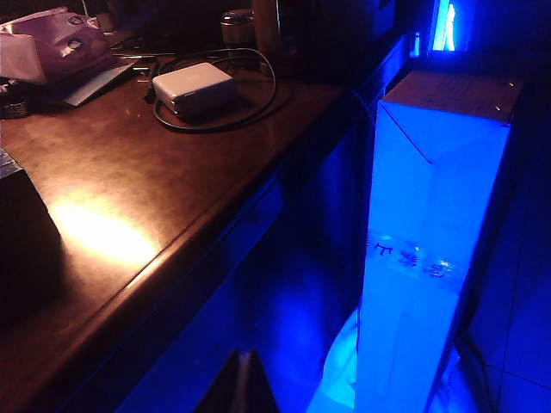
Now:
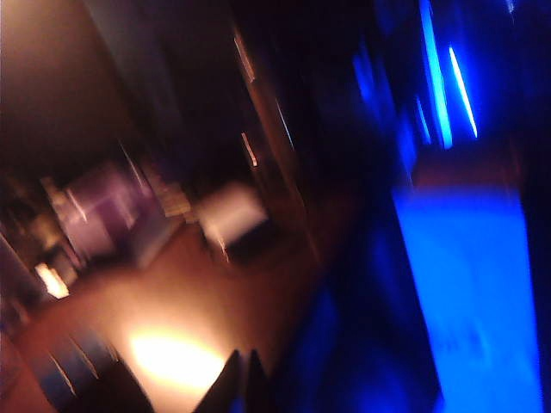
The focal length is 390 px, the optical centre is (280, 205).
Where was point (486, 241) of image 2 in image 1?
[457, 157]
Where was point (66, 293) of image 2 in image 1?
out of view
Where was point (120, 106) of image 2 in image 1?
out of view
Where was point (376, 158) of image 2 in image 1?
[361, 59]
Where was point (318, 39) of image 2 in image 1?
out of view
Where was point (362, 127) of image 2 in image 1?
[355, 20]
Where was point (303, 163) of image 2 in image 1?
[282, 42]
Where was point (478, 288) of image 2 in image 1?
[430, 206]
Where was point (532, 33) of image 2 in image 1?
out of view
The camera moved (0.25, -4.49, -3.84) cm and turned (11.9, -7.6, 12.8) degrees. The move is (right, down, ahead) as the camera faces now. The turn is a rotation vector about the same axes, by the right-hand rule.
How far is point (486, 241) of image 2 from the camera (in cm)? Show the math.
In image 1: (457, 157)
Lens distortion: small
Without the rotation = (457, 157) rotated by (-11.9, 7.6, -12.8) degrees = (513, 191)
Disparity in y = 191 - 241 = -50 px
Pixels from centre = 191 - 205 = -14 px
Depth = (focal length · move down - pixels from centre · move ahead) / disparity = (390 · (-4.49) - (-14) · (-3.84)) / (-50) = (-1751.1 - 53.76) / (-50) = -1804.86 / (-50) = 36.1 cm
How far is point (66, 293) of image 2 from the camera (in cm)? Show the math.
In image 1: out of view, so can't triangulate
Depth ≈ 59.9 cm
